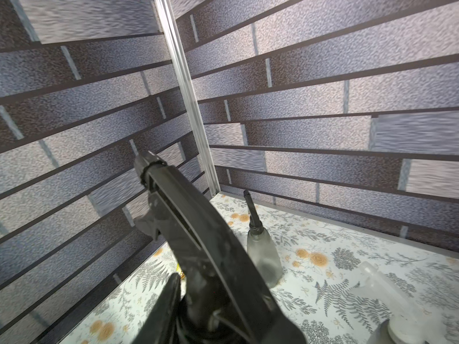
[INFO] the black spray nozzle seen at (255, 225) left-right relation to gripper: right
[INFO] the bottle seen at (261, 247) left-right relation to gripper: right
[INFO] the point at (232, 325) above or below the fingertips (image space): below
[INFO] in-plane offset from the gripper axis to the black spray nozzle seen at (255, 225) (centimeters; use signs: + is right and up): (9.8, -19.2)
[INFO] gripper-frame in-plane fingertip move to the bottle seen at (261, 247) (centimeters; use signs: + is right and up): (11.4, -24.5)
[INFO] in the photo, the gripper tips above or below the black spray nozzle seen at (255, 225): below
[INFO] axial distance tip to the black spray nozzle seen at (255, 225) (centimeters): 26.6
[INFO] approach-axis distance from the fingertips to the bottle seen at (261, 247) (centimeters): 25.7
